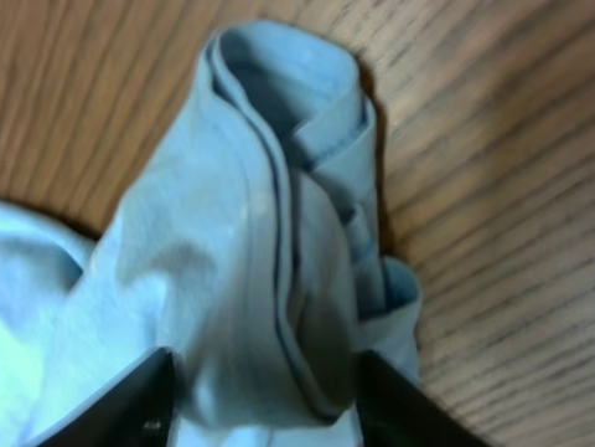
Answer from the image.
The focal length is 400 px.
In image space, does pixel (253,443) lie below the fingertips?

yes

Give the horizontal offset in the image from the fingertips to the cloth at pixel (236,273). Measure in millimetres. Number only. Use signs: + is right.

-6

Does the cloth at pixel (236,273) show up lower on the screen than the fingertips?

no

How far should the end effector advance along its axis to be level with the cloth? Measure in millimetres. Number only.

7

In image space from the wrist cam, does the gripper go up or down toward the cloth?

up

